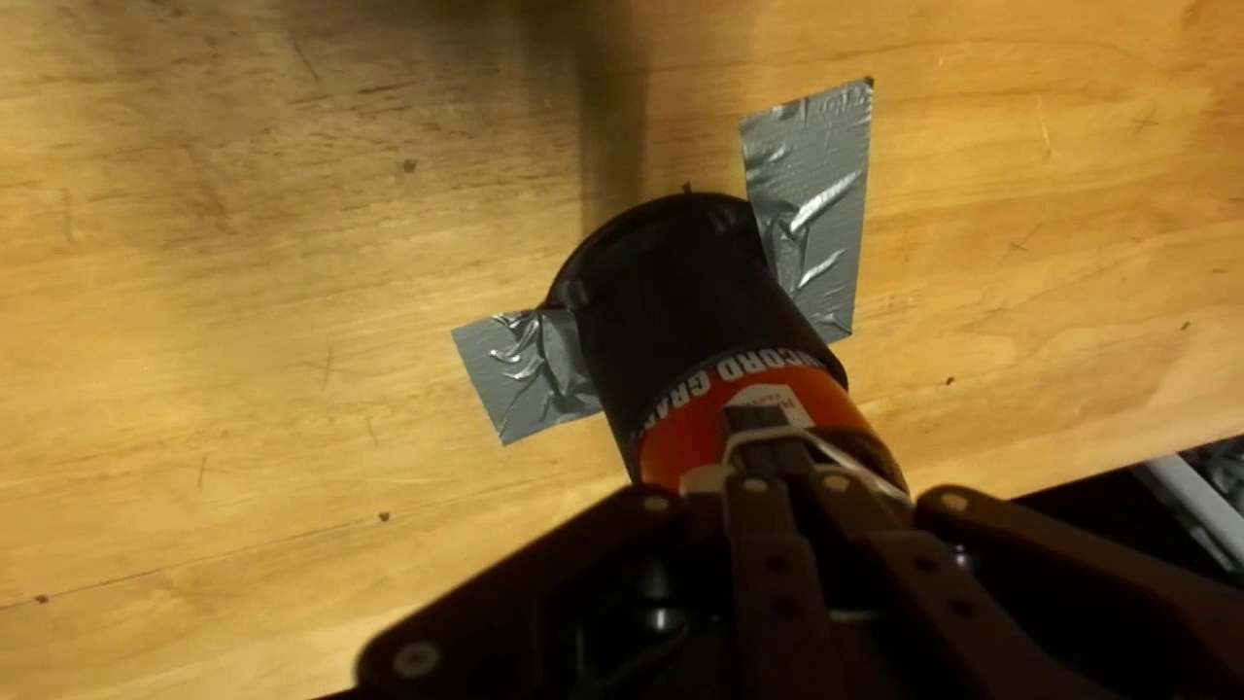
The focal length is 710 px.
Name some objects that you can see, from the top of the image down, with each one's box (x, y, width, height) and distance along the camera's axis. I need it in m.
silver duct tape strip: [453, 80, 419, 364], 0.255 m
black cylindrical holder: [545, 193, 302, 287], 0.237 m

